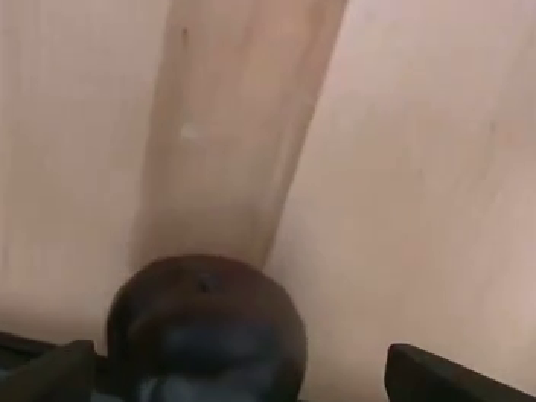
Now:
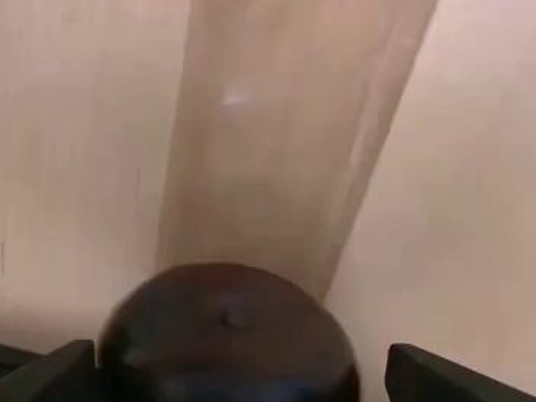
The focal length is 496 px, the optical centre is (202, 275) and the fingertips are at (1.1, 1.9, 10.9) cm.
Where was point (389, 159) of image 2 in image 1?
[300, 180]
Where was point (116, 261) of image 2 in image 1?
[97, 261]
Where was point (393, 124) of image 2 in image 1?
[302, 153]
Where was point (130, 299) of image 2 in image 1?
[121, 299]
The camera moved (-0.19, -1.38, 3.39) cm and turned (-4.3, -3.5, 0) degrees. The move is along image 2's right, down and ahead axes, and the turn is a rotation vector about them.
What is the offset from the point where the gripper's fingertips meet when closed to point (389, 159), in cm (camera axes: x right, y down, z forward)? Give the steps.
Same point in image 1: (300, 180)
Lens distortion: small
Corrected for the turn = (300, 180) rotated by (4.3, 3.5, 0) degrees = (334, 139)
Shift in x = 334 - 389 = -55 px
Pixels from centre = 334 - 202 = 132 px
Depth = (focal length · move right - pixels from centre · move ahead) / shift = (496 · (-0.19) - 132 · 3.39) / (-55) = (-94.24 - 447.48) / (-55) = -541.72 / (-55) = 9.8 cm
Right of the camera = (x - centre x) · depth / focal length = (389 - 202) · 9.8 / 496 = 3.7 cm
Down from the camera = (y - centre y) · depth / focal length = (159 - 275) · 9.8 / 496 = -2.3 cm
From the fingertips = (right, down, depth) - fingertips = (3.7, -2.3, 9.8) - (1.1, 1.9, 10.9) = (2.6, -4.2, -1.1) cm
Between the fingers? no
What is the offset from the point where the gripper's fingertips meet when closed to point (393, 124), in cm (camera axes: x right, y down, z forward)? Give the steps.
Same point in image 1: (302, 153)
Lens distortion: small
Corrected for the turn = (302, 153) rotated by (4.3, 3.5, 0) degrees = (337, 111)
Shift in x = 337 - 393 = -56 px
Pixels from centre = 337 - 202 = 135 px
Depth = (focal length · move right - pixels from centre · move ahead) / shift = (496 · (-0.19) - 135 · 3.39) / (-56) = (-94.24 - 457.65) / (-56) = -551.89 / (-56) = 9.9 cm
Right of the camera = (x - centre x) · depth / focal length = (393 - 202) · 9.9 / 496 = 3.8 cm
Down from the camera = (y - centre y) · depth / focal length = (124 - 275) · 9.9 / 496 = -3.0 cm
From the fingertips = (right, down, depth) - fingertips = (3.8, -3.0, 9.9) - (1.1, 1.9, 10.9) = (2.7, -4.9, -1.0) cm
Between the fingers? no
